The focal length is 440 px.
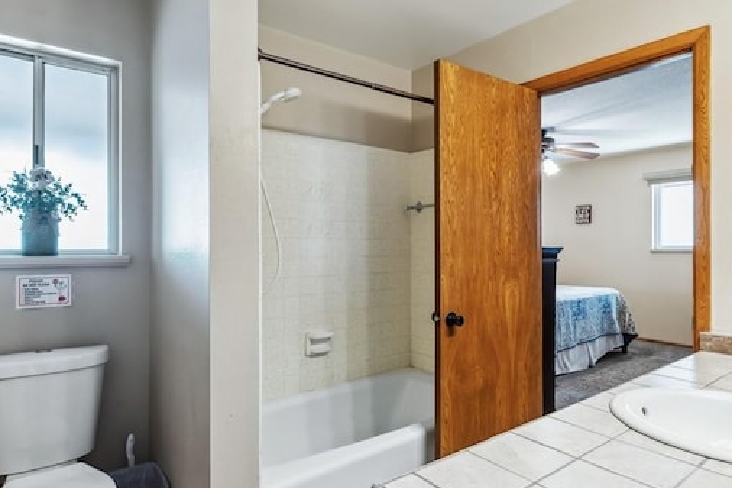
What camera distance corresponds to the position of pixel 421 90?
116 inches

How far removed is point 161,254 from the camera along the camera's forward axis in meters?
1.85

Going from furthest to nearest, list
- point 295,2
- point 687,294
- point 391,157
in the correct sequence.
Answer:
1. point 687,294
2. point 391,157
3. point 295,2

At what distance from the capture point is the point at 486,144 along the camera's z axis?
83.4 inches

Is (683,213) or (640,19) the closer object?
(640,19)

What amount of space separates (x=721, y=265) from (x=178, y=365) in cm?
210

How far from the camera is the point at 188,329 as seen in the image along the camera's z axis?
154 cm

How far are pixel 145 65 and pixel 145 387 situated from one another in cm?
150

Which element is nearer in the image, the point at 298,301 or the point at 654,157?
the point at 298,301

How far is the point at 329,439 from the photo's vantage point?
2463 millimetres

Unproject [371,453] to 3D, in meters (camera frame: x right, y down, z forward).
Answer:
(0.02, 0.85, 1.77)

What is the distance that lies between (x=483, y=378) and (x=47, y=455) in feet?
5.99

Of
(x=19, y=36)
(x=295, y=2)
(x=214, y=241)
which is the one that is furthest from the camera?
(x=295, y=2)

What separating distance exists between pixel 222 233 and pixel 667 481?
124cm

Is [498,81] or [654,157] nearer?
[498,81]

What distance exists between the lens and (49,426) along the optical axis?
5.30 feet

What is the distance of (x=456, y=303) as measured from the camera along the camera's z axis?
197 centimetres

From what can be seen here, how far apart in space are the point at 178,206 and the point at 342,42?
59.8 inches

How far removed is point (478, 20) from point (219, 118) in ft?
5.41

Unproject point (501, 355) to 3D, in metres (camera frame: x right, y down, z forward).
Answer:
(0.66, 0.55, 2.17)

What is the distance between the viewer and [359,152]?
2.73m

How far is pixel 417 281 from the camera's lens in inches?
116

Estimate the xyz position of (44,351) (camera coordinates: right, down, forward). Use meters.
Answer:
(-1.30, 0.43, 1.74)
